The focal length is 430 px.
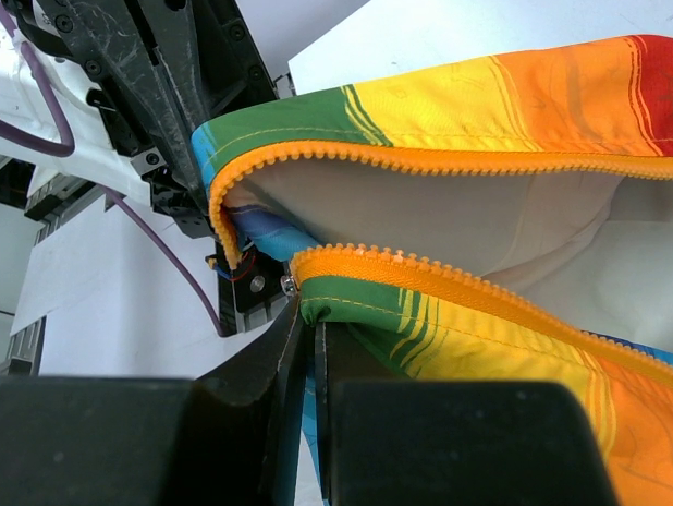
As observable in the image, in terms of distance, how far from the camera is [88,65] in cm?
18.3

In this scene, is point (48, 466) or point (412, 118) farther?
point (412, 118)

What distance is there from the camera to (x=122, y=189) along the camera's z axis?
39.1 cm

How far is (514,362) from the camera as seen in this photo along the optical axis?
0.122 metres

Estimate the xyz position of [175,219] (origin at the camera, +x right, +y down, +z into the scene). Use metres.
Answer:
(-0.162, -0.033, 0.426)

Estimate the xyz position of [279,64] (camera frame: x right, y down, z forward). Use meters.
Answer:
(-0.091, -0.299, 0.679)

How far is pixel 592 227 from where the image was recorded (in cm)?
30.4

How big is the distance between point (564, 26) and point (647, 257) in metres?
0.255

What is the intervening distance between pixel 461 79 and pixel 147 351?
50.9 centimetres

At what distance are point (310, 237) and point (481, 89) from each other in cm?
8.1

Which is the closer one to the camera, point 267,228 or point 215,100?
point 267,228

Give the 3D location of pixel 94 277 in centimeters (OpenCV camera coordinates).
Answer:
(-39.7, 4.0, 68.8)

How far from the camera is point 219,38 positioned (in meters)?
0.182

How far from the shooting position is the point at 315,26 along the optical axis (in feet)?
2.127

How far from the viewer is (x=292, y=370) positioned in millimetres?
82

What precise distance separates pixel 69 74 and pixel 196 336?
303 mm

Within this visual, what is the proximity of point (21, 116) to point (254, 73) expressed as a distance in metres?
0.240

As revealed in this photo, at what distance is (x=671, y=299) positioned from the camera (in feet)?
0.885

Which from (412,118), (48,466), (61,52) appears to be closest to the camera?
(48,466)

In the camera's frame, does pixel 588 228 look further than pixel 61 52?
Yes

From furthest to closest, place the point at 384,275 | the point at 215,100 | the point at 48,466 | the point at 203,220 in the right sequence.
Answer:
1. the point at 203,220
2. the point at 215,100
3. the point at 384,275
4. the point at 48,466

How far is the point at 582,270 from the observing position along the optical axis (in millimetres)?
300

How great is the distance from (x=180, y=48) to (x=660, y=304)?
1.012 ft
